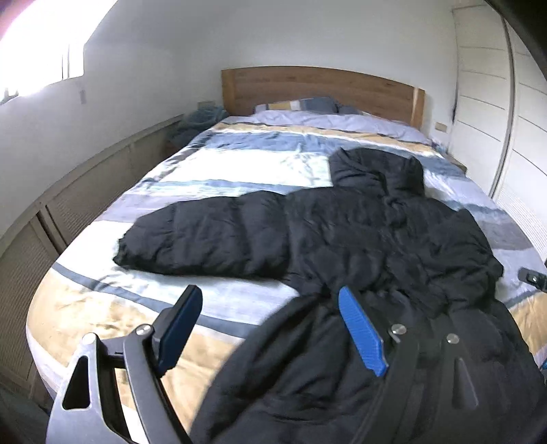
- more remote of point (181,160) and point (290,93): point (290,93)
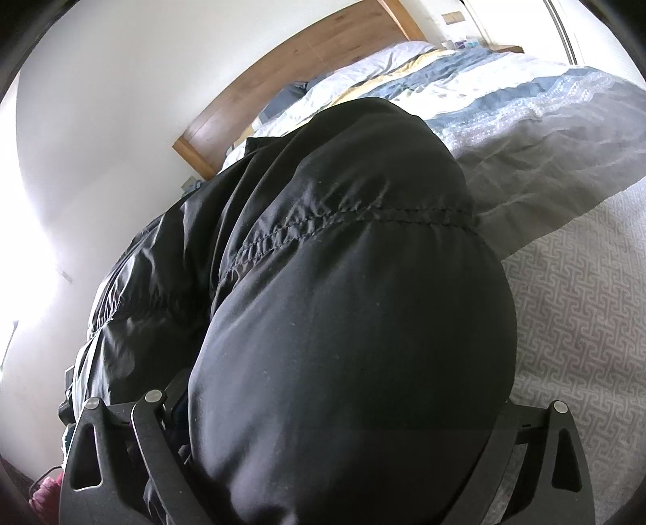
- more remote of point (304,91) and point (220,164): point (220,164)
